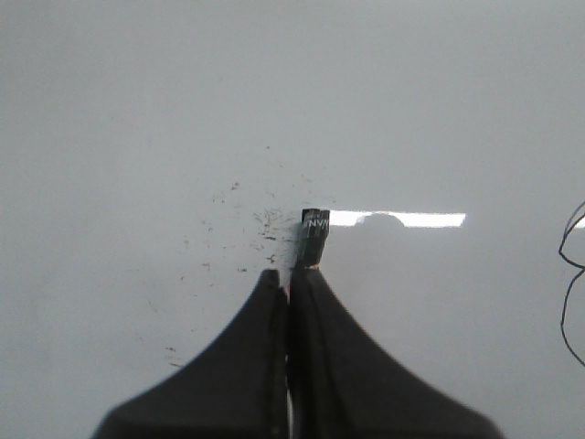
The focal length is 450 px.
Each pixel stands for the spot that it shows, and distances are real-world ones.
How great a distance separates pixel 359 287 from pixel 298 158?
0.373ft

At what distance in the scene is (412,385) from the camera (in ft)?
0.223

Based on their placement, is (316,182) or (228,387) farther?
(316,182)

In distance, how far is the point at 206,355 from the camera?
0.256 ft

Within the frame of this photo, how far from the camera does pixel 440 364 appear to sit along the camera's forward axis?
1.173 ft

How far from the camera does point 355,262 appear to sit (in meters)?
0.357

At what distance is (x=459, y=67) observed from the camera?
371mm

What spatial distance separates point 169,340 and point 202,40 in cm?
24.1

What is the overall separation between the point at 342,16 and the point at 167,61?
5.85 inches

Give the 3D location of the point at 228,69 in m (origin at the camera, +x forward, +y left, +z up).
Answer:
(0.367, 0.053, 0.106)

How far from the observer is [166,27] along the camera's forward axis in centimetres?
37.1

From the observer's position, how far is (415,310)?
0.359m

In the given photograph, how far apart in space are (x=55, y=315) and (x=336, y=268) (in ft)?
0.722

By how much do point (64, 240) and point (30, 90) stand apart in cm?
12.6

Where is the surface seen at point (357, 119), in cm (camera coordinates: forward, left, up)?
(36.5, -5.3, 6.5)

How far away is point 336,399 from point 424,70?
0.349 meters

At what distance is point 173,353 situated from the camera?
34.6 centimetres

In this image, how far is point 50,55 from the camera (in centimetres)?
36.9

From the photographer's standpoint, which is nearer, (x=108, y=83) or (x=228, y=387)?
(x=228, y=387)

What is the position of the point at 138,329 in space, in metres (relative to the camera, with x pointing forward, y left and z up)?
(0.347, 0.119, -0.100)
